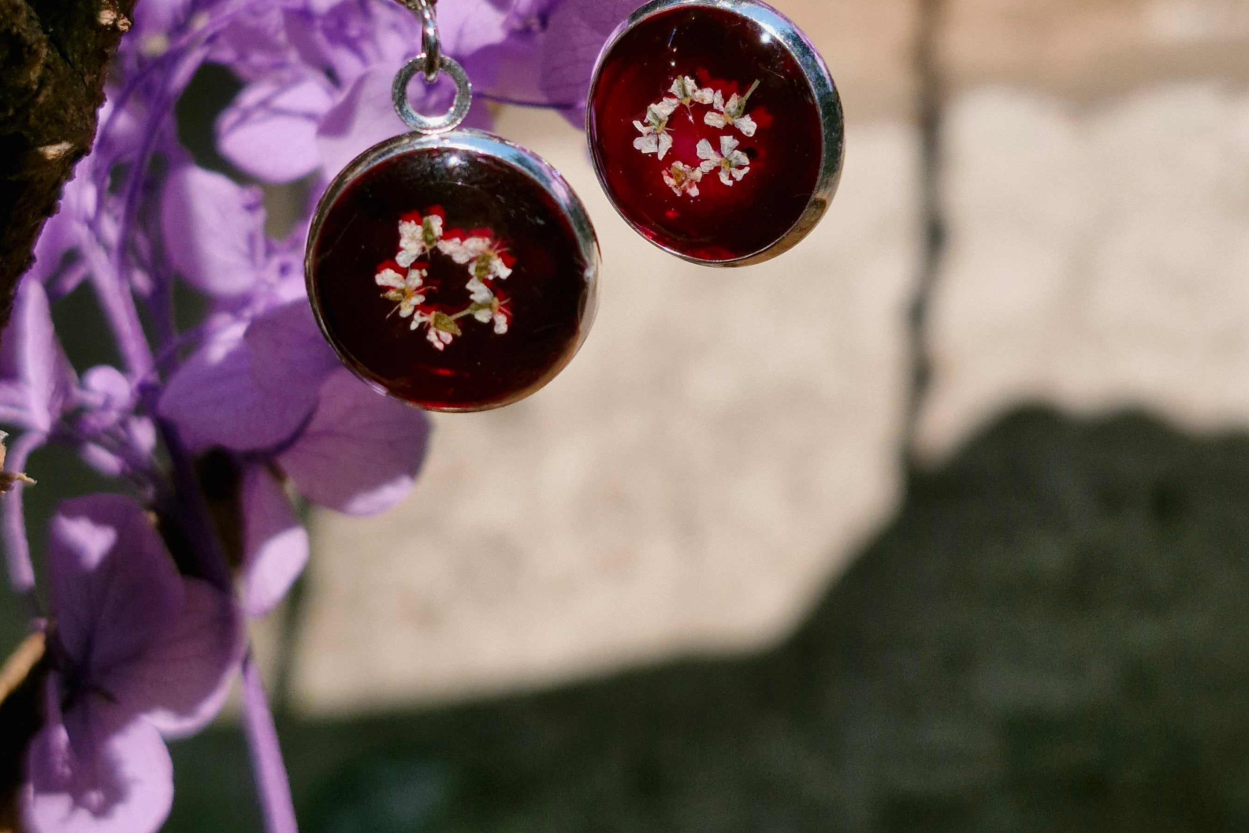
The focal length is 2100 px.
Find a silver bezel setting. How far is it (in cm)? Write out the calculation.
Location: (473, 148)
Endpoints: (313, 219), (599, 248)
Apparent size = √((599 - 313)² + (248 - 219)²) = 287 px
Physical size ≈ 1.6 cm
Distance from the camera = focal length × physical size / apparent size = 2100 × 1.6 / 287 = 11.7 cm
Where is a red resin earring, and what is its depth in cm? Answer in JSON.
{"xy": [445, 209], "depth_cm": 11.5}
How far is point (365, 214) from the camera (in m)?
0.12
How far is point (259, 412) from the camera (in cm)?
12.7
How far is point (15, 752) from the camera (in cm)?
12.8
